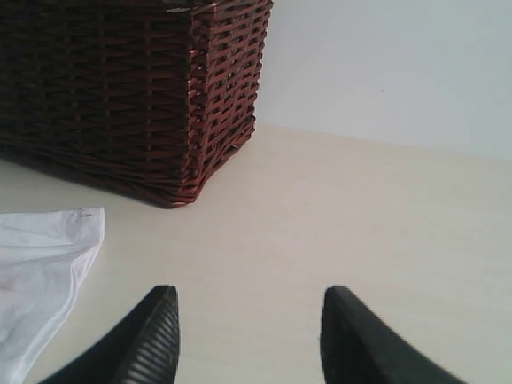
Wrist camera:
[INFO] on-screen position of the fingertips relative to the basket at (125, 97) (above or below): Below
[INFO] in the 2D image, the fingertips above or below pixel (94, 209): Below
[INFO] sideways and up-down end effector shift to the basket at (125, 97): Left: 11.2 centimetres, up: 1.5 centimetres
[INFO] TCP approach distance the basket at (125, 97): 31.8 centimetres
